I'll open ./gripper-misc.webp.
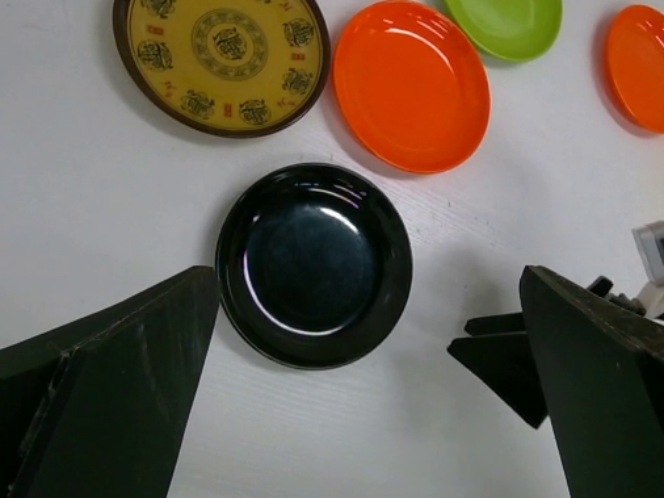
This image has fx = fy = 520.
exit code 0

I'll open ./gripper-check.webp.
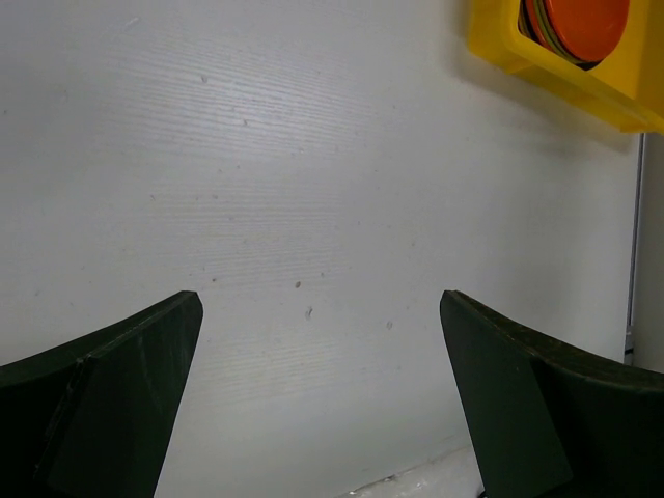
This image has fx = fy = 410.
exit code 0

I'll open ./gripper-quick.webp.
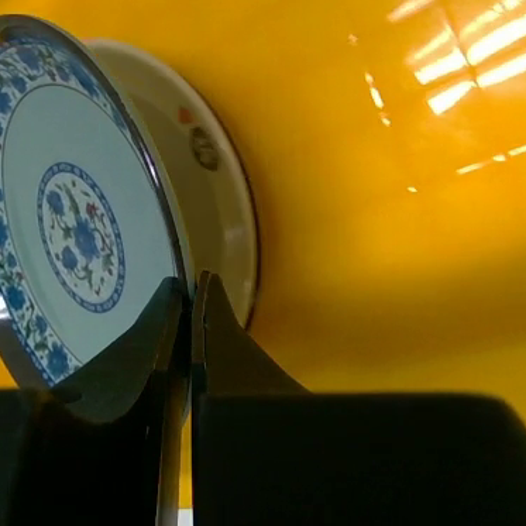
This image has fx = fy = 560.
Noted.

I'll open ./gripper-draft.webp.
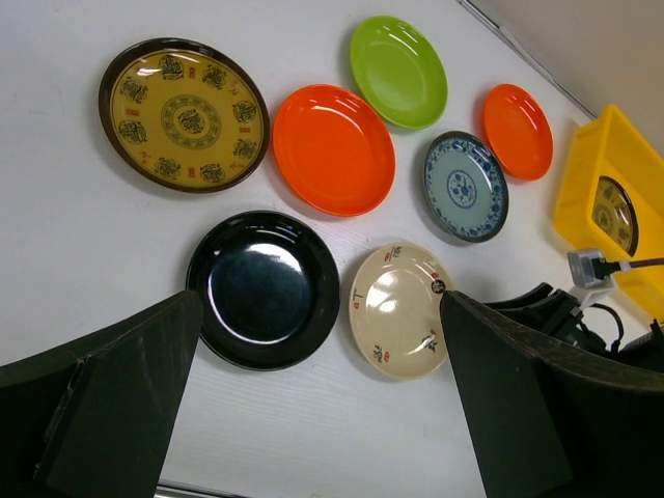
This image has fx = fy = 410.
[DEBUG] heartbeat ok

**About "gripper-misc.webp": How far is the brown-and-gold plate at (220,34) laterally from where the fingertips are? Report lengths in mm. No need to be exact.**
left: 114 millimeters

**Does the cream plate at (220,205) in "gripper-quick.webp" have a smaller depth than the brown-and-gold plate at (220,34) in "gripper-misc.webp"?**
yes

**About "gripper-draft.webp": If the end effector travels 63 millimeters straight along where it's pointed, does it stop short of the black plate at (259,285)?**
yes

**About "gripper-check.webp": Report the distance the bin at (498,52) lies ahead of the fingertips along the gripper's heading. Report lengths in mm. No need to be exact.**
approximately 320 millimeters

